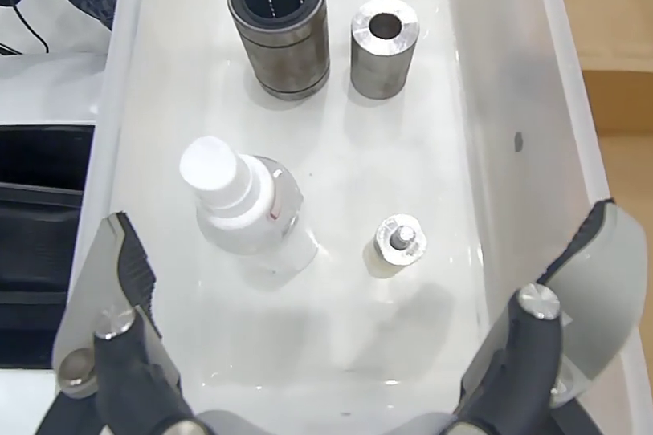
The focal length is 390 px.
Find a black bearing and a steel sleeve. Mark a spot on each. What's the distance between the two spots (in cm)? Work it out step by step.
Black bearing: pixel (281, 22), depth ≈ 19.3 cm
Steel sleeve: pixel (383, 49), depth ≈ 20.9 cm
Difference in the image plane ≈ 5.4 cm
Depth difference = 20.9 - 19.3 = 1.6 cm
Total distance = sqrt(difference in the image plane^2 + depth difference^2) = sqrt(5.4^2 + 1.6^2) = 5.6 cm
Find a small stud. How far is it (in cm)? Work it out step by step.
Pixel: (393, 247)
Edges: (386, 218), (413, 262)
Apparent size = sqrt((413 - 386)^2 + (262 - 218)^2) = 52 px
Real size ≈ 2.5 cm
Depth = focal length * real size / apparent size = 390 * 2.5 / 52 = 18.8 cm
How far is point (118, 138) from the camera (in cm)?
15.5
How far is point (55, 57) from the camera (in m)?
0.57
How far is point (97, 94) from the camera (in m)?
0.53
